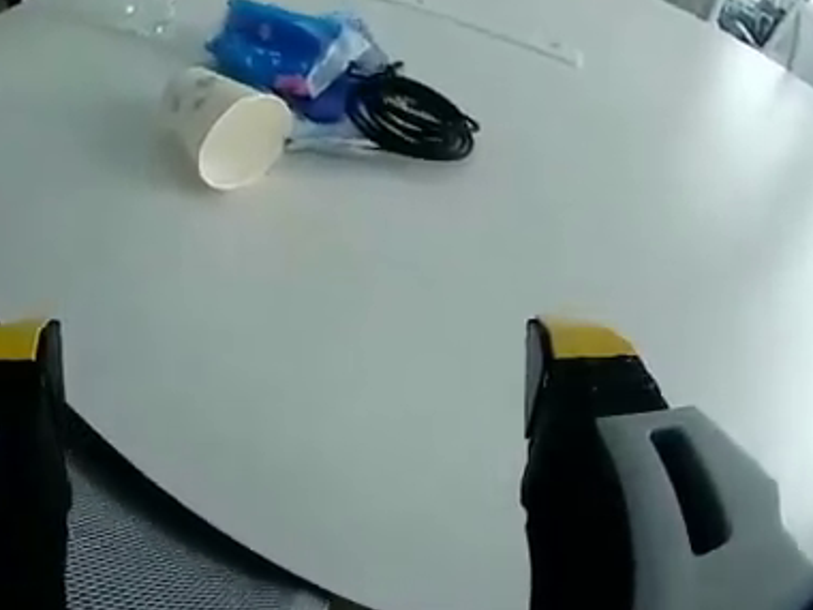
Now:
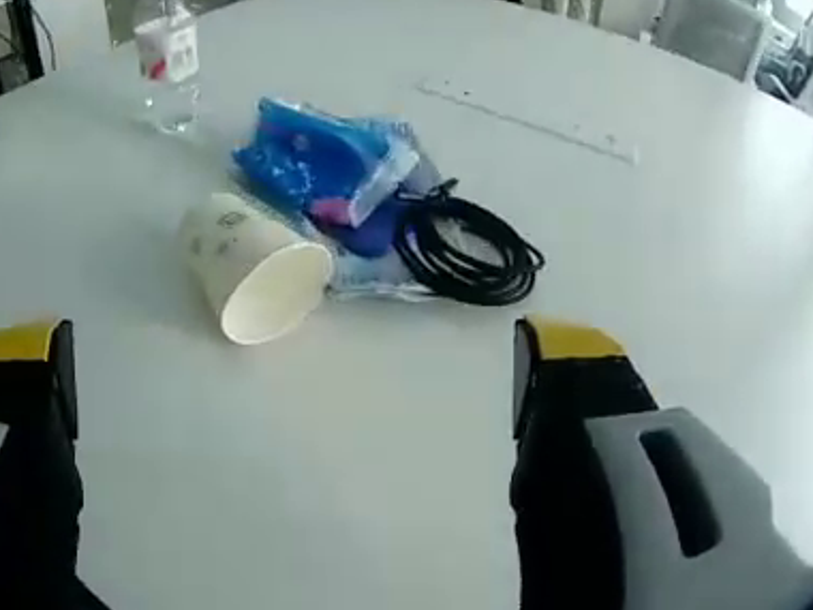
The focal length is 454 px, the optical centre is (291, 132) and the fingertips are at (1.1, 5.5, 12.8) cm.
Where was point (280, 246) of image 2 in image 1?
[244, 95]
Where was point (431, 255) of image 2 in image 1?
[378, 118]
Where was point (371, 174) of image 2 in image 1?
[325, 51]
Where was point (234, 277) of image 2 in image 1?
[206, 123]
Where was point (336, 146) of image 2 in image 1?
[296, 33]
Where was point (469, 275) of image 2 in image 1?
[413, 135]
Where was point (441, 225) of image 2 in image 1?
[390, 99]
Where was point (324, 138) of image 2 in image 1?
[284, 26]
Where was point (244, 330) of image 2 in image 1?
[218, 174]
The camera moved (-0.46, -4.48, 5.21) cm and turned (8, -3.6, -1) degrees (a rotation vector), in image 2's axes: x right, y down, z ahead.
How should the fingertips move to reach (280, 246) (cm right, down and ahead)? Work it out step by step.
Match in image 1: (244, 95)
Lens distortion: small
Without the rotation = (244, 95) rotated by (-8, 3.6, 1) degrees = (273, 158)
Shift in y = 158 - 246 = -88 px
Pixels from centre = 158 - 132 = 26 px
Depth = (focal length * move down - pixels from centre * move ahead) / shift = (454 * (-4.48) - 26 * 5.21) / (-88) = (-2033.92 - 135.46) / (-88) = -2169.38 / (-88) = 24.7 cm
Right of the camera = (x - centre x) * depth / focal length = (280 - 291) * 24.7 / 454 = -0.6 cm
Down from the camera = (y - centre y) * depth / focal length = (246 - 132) * 24.7 / 454 = 6.2 cm
From the fingertips = (right, down, depth) - fingertips = (-0.6, 6.2, 24.7) - (1.1, 5.5, 12.8) = (-1.7, 0.7, 11.9) cm
Between the fingers? no
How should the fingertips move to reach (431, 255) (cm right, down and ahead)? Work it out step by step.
Match in image 1: (378, 118)
Lens distortion: too large to triangulate
Depth by eye: about 28.9 cm
Right of the camera: about 9.4 cm
Down from the camera: about 8.3 cm
From the fingertips = (right, down, depth) - fingertips = (9.4, 8.3, 28.9) - (1.1, 5.5, 12.8) = (8.3, 2.8, 16.1) cm
Between the fingers? no
